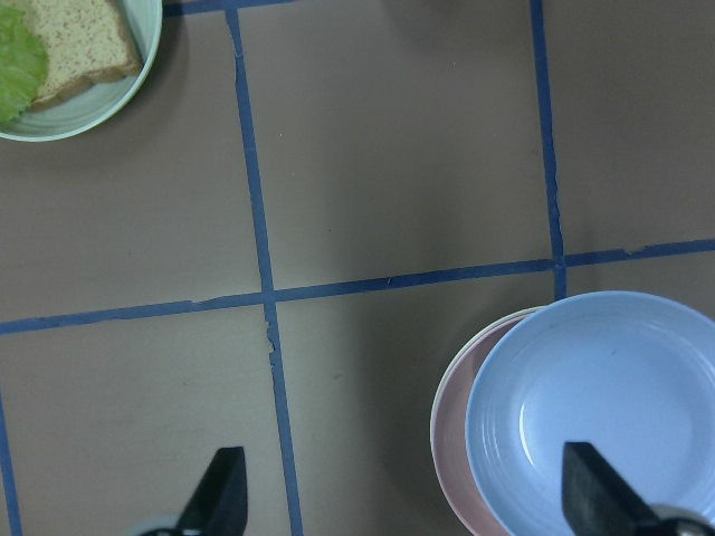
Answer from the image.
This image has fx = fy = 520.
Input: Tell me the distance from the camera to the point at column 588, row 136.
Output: 42.6 centimeters
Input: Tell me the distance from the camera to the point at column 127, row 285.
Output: 43.7 centimeters
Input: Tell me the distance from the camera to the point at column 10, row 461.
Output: 44.5 centimeters
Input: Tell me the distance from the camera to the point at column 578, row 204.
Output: 43.0 centimeters
